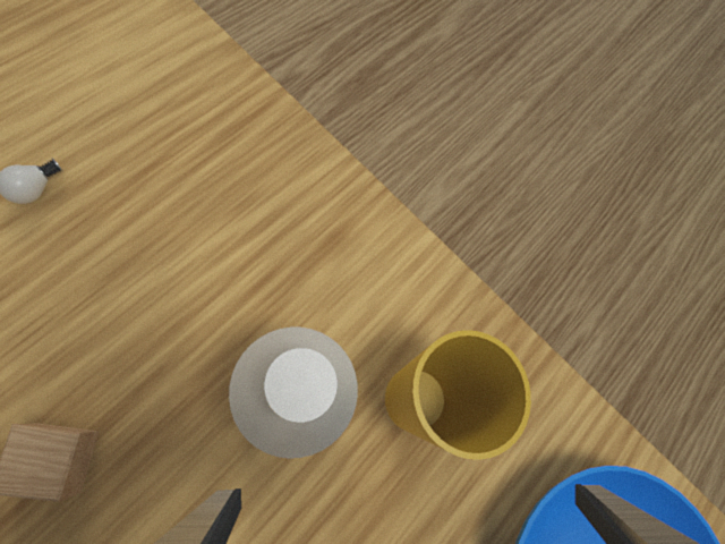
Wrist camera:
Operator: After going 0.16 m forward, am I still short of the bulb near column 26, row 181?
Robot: yes
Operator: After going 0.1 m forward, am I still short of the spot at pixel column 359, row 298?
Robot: yes
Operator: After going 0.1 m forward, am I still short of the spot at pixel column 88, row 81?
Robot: yes
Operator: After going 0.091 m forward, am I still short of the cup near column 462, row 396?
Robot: yes
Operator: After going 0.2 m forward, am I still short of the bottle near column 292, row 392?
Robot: no
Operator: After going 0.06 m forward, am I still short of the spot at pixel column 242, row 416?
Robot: yes
